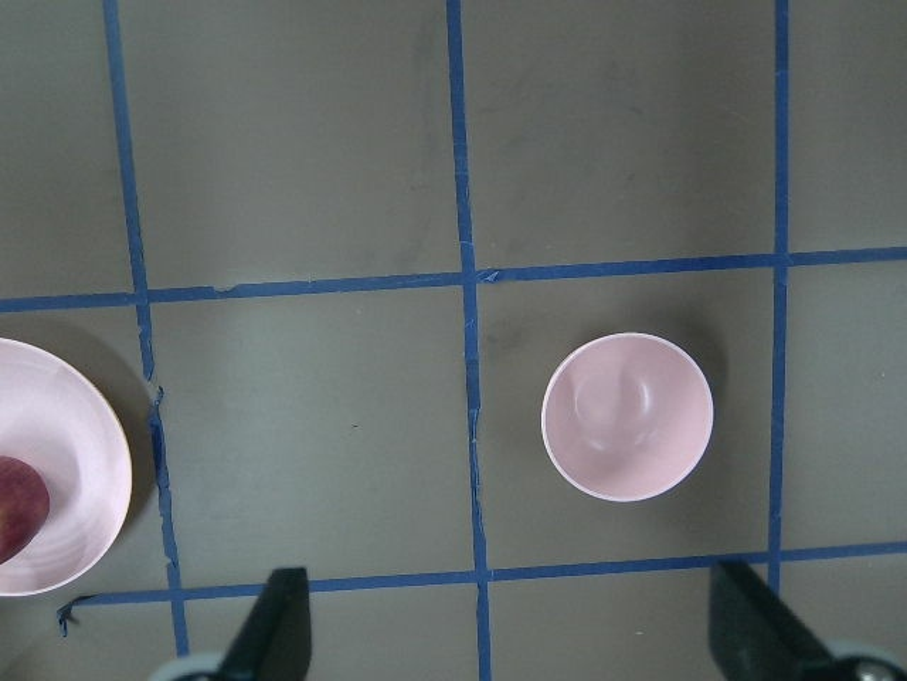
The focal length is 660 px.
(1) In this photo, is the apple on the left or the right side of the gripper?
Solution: Left
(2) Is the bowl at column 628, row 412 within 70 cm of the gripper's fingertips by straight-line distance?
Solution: Yes
